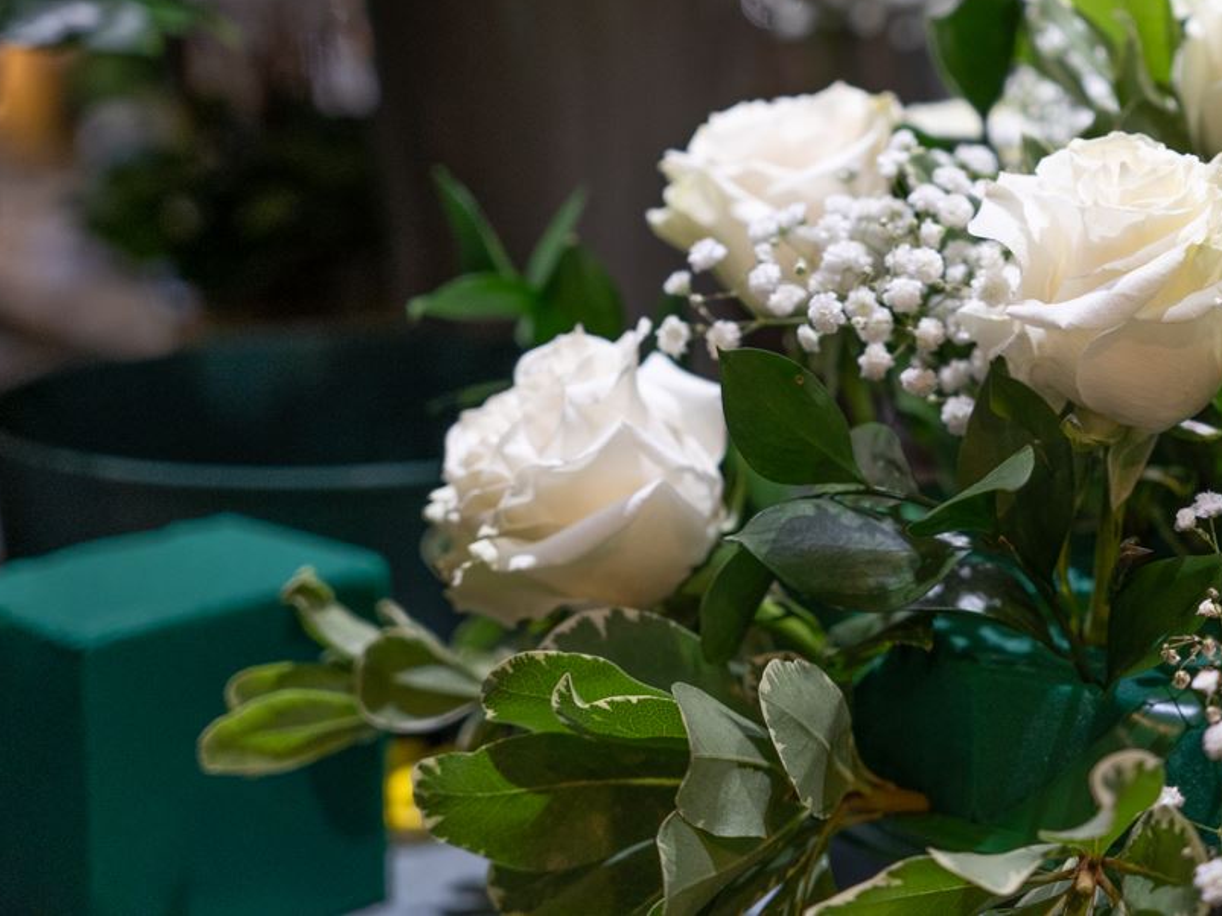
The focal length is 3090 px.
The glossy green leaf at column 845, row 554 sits 25in from the camera.
